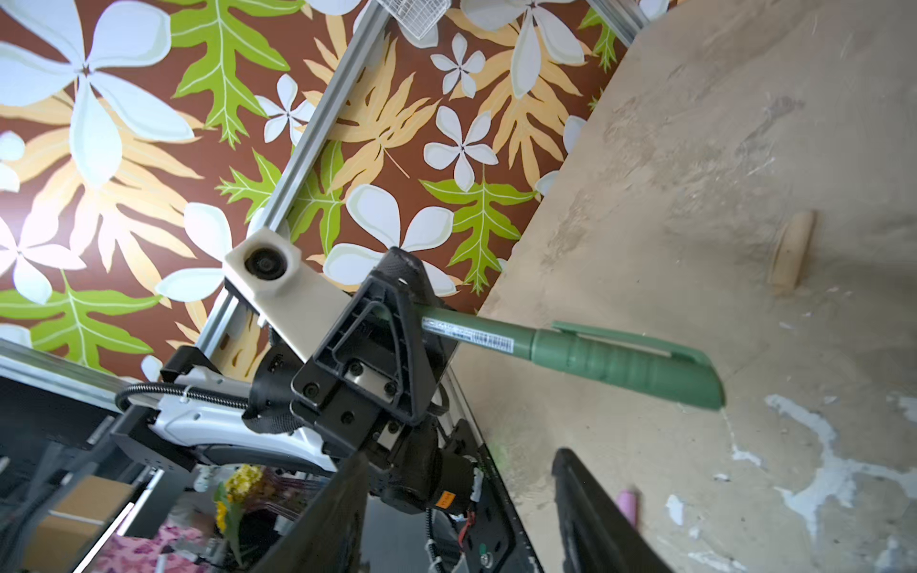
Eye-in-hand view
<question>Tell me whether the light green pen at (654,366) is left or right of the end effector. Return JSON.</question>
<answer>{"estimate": "right"}</answer>
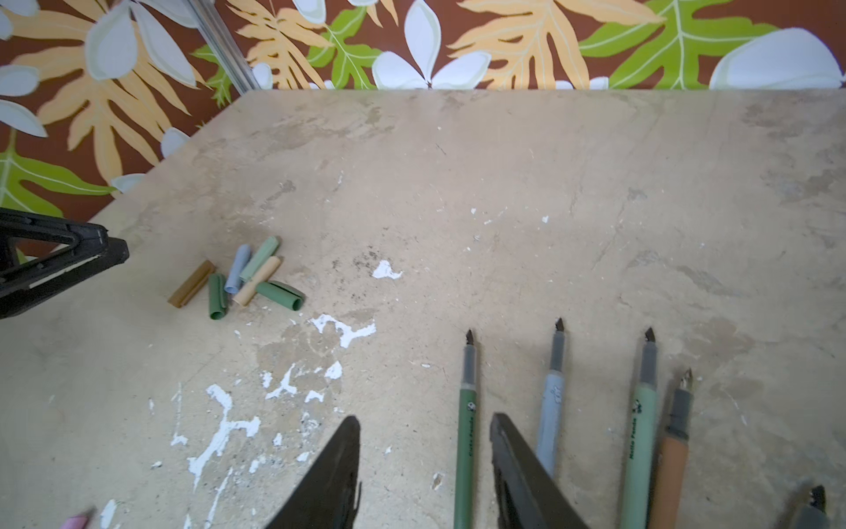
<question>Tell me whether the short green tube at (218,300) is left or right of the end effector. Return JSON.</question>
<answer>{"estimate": "left"}</answer>
